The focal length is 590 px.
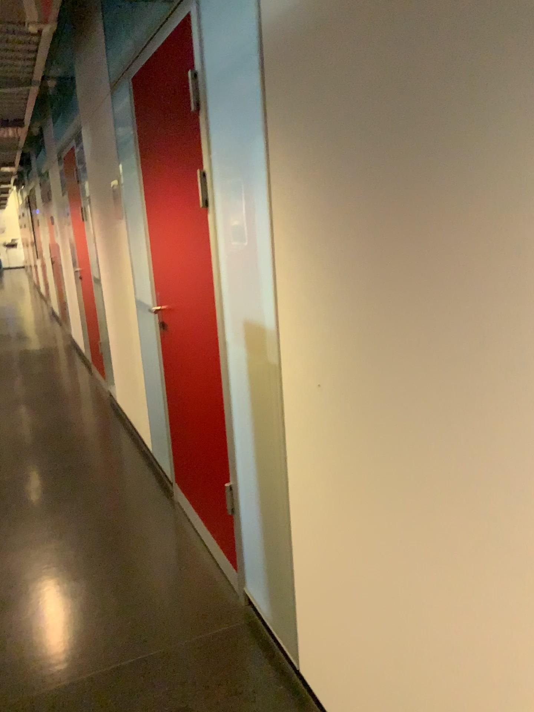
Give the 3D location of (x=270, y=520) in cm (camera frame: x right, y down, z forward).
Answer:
(1, 56, 194)

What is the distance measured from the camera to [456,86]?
869 mm

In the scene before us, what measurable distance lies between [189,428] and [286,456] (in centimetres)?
107

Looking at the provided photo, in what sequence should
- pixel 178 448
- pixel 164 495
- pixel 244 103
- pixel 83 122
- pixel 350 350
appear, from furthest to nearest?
pixel 83 122 > pixel 164 495 > pixel 178 448 > pixel 244 103 > pixel 350 350

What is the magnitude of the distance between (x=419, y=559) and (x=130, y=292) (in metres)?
3.01

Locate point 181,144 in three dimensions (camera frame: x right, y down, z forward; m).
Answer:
(-0.33, -0.80, 2.31)

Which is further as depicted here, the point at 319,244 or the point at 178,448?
the point at 178,448

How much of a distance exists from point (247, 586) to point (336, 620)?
83 centimetres

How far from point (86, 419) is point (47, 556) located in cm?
193

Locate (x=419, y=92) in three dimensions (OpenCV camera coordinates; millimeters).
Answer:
(245, -408, 942)

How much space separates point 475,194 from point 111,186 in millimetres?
3185

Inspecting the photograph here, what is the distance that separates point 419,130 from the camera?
953mm

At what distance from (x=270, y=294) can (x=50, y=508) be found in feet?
6.93

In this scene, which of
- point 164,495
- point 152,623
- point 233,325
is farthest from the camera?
point 164,495

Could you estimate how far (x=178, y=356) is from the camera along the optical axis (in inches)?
109

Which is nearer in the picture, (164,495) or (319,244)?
(319,244)

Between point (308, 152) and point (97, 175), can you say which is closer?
point (308, 152)

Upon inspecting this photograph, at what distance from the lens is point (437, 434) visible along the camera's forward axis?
1.03m

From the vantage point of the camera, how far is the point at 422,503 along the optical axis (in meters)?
1.10

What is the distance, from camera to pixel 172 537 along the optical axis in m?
2.76

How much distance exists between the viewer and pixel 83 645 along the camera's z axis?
82.4 inches

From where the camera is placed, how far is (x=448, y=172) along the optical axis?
908 millimetres

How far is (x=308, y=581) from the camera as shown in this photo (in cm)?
168
